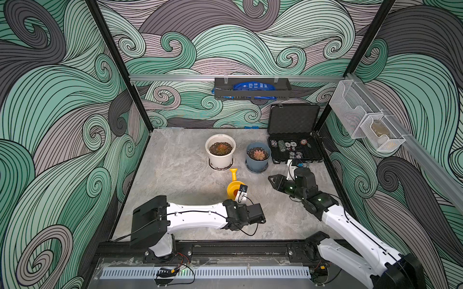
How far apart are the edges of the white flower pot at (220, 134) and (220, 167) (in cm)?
19.5
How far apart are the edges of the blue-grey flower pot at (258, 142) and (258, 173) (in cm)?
17.5
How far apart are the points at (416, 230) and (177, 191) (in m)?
0.99
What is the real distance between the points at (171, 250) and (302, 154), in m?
0.86
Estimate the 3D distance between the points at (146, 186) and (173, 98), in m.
0.54
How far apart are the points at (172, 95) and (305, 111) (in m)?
0.82
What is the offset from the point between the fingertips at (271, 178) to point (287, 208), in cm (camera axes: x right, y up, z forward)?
9.8, -16.3, 6.3
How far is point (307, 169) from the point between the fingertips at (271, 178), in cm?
21.1
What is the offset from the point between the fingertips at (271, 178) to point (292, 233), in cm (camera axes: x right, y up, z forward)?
9.3, -24.9, -1.3
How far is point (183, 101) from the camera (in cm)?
110.7
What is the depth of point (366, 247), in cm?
44.5
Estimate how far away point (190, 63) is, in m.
0.93
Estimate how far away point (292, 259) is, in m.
0.73
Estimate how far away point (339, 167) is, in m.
1.04
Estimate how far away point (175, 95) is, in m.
1.08
